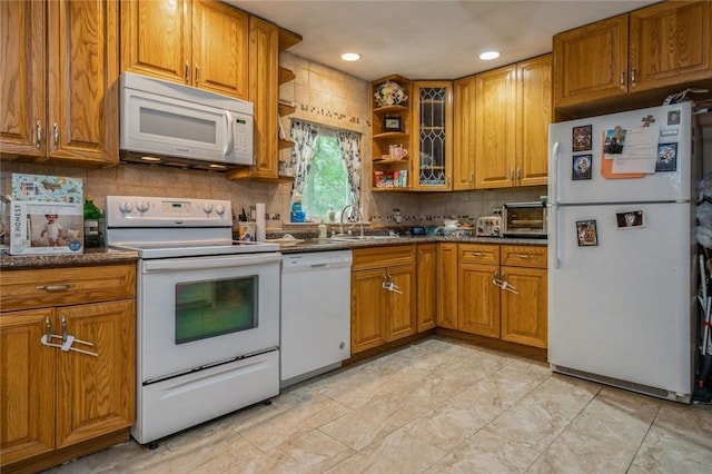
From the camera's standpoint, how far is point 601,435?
2031 millimetres

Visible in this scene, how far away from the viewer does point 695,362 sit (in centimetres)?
246

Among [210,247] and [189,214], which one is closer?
[210,247]

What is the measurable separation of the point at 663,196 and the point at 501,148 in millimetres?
1468

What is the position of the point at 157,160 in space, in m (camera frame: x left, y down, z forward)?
(1.17, -0.45, 2.46)

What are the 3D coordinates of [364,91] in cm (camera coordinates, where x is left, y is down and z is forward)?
(-8, -137, 396)

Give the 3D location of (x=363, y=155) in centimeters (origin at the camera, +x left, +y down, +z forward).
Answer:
(-7, -77, 395)

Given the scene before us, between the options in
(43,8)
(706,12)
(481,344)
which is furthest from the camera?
(481,344)

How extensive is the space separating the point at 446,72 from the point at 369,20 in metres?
1.22

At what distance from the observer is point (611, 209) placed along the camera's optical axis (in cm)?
254

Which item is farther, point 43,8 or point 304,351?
point 304,351

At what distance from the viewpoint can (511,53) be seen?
3375 millimetres

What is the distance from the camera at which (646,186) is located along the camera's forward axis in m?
2.41

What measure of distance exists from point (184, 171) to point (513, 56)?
271cm

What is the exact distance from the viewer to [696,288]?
8.04ft

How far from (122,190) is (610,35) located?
3.23m

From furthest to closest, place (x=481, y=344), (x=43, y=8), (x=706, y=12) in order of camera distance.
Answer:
(x=481, y=344) > (x=706, y=12) > (x=43, y=8)

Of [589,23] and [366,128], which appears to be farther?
[366,128]

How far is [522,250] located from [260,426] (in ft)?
7.05

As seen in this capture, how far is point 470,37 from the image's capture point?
3.06m

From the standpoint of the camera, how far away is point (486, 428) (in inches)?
82.1

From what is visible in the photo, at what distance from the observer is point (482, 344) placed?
3.49 metres

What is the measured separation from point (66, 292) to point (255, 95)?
5.35 ft
